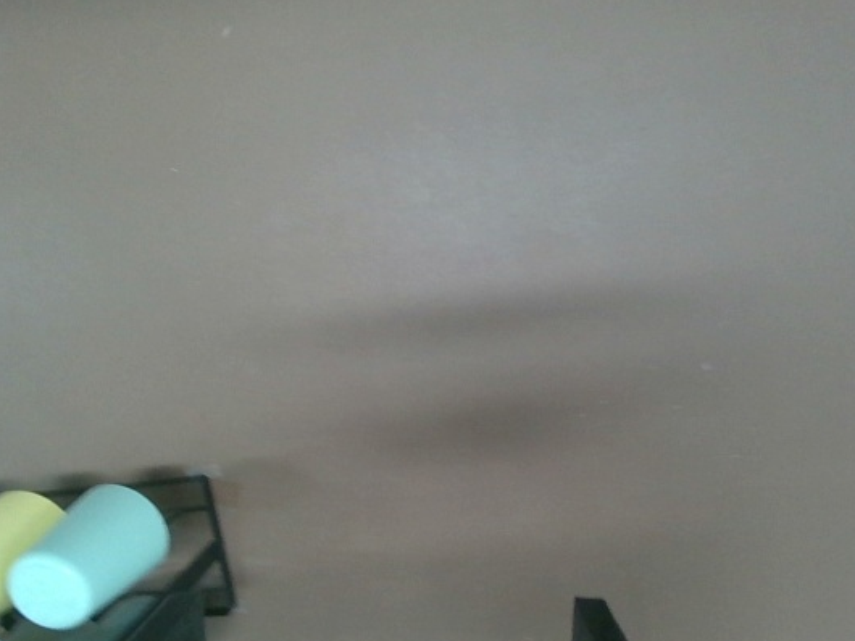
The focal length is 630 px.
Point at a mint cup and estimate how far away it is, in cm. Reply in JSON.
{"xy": [112, 538], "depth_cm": 42.9}
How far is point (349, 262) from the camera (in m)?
0.500
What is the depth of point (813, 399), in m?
0.495
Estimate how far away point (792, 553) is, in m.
0.525
